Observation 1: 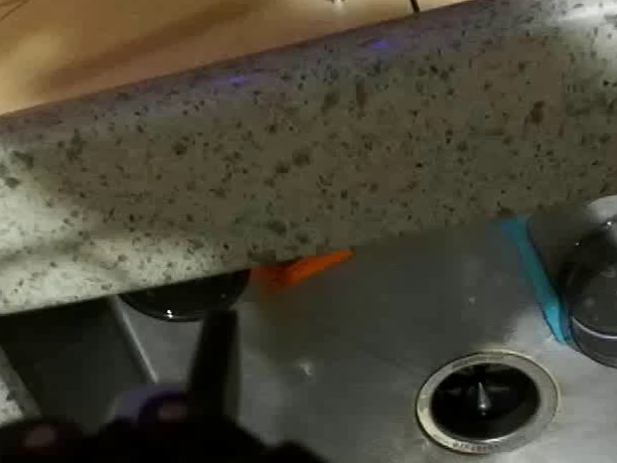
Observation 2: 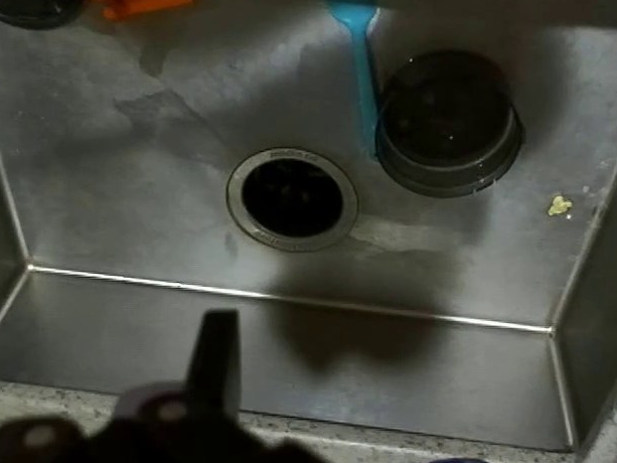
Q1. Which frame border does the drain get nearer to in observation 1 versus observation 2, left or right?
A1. right

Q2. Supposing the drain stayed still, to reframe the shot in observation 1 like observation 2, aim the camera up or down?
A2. down

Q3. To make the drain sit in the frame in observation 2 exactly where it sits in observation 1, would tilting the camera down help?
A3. no

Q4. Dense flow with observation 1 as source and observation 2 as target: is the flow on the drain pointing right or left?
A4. left

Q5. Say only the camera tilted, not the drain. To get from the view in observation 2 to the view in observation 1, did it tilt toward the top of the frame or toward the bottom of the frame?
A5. toward the top of the frame

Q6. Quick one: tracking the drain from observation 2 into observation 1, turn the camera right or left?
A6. right

